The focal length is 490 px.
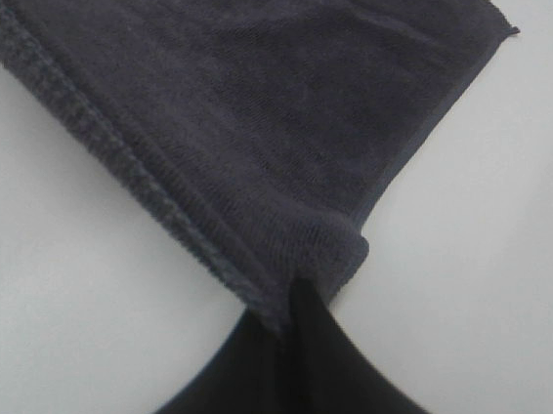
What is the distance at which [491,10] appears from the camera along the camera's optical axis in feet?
1.013

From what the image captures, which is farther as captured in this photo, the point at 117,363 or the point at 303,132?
the point at 303,132

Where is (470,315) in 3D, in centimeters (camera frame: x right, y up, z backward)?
(8.9, -5.0, -22.7)

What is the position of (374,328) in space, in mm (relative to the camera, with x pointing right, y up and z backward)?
(42, -52, -209)

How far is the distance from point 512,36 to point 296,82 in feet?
0.539

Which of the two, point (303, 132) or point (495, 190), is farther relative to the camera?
point (495, 190)

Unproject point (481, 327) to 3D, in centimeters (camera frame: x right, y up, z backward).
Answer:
(9.4, -5.5, -22.7)

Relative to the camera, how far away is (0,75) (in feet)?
0.638

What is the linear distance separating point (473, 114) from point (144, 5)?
0.183 meters

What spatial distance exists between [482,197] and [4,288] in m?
0.219

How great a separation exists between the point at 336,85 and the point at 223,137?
0.073 meters

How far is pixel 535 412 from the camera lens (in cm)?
22.1

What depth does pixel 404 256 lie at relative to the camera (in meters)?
0.226

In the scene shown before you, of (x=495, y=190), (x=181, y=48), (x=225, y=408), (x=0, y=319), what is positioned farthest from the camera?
(x=495, y=190)

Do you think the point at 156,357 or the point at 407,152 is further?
the point at 407,152

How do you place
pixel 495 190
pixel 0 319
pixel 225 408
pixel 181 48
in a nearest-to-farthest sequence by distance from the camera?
pixel 225 408 → pixel 0 319 → pixel 181 48 → pixel 495 190

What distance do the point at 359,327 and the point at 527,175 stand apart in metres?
0.139

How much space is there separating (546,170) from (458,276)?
96 mm

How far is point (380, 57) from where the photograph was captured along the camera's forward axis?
0.867 feet

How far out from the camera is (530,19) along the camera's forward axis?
1.055 ft

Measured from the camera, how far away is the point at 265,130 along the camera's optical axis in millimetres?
219

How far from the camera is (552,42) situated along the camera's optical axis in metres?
0.321

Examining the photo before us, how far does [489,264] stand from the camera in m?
0.241
